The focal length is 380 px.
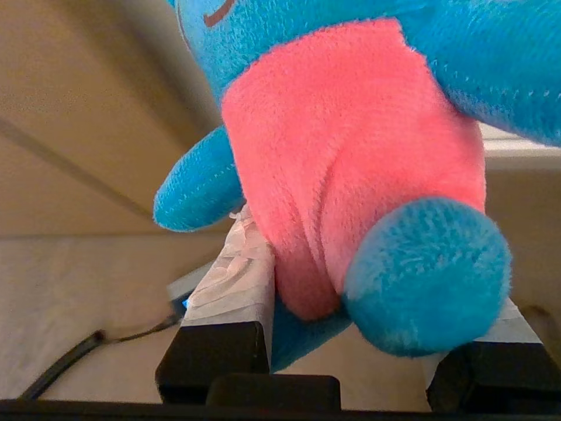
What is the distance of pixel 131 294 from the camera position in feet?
2.479

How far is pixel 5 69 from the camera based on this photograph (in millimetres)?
322

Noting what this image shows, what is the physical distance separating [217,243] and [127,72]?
0.476 m

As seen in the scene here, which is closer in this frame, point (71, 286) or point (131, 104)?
point (131, 104)

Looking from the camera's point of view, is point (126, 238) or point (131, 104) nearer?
point (131, 104)

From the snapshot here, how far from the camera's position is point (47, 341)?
75.8cm

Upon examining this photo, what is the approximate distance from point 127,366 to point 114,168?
1.368 ft

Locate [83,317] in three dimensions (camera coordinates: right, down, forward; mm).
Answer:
(-381, 209, 759)

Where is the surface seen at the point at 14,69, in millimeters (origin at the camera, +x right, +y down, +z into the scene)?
(-214, -113, 321)

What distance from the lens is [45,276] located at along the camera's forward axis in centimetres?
80.1

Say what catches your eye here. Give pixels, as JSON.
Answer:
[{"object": "blue plush toy", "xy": [359, 176]}]

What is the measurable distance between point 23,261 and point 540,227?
103.1 centimetres

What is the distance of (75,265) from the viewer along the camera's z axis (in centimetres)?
79.6

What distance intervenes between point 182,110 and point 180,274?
0.421 m

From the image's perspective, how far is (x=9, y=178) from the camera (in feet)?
1.731

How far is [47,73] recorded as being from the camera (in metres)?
0.323

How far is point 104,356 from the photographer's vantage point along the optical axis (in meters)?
0.728

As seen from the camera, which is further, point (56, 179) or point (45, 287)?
point (45, 287)
